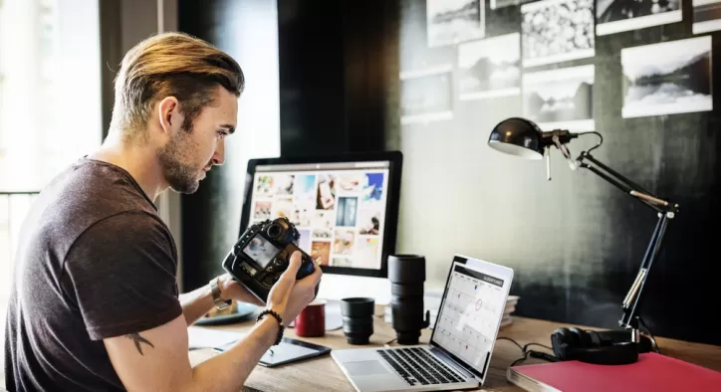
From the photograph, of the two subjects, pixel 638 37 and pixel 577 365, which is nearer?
pixel 577 365

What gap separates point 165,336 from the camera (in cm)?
86

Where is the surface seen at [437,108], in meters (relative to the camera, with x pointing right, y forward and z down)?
(0.23, 1.83, -0.26)

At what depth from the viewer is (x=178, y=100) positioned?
1042mm

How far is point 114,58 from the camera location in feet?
6.48

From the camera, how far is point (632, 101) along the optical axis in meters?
1.46

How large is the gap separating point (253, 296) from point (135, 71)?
1.79 feet

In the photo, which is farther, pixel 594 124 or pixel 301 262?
pixel 594 124

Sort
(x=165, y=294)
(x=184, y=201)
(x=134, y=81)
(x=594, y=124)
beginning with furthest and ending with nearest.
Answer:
(x=184, y=201), (x=594, y=124), (x=134, y=81), (x=165, y=294)

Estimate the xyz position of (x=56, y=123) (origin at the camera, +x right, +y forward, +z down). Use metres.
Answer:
(-0.96, 1.96, -0.23)

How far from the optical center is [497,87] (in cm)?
169

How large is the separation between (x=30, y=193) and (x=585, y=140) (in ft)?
5.21

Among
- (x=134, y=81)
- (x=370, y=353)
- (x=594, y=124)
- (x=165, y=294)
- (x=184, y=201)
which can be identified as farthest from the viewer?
(x=184, y=201)

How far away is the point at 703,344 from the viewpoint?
1366 mm

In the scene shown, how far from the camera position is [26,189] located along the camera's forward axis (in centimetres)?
187

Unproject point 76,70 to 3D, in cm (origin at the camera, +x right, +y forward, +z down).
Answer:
(-91, 198, -40)

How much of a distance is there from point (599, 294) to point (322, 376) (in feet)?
2.47

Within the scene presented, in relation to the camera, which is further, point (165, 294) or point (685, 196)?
point (685, 196)

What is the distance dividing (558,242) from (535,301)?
175 millimetres

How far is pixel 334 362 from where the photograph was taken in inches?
49.8

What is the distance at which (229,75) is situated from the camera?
3.66 ft

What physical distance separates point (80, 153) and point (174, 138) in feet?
3.53

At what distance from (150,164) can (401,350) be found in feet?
2.06
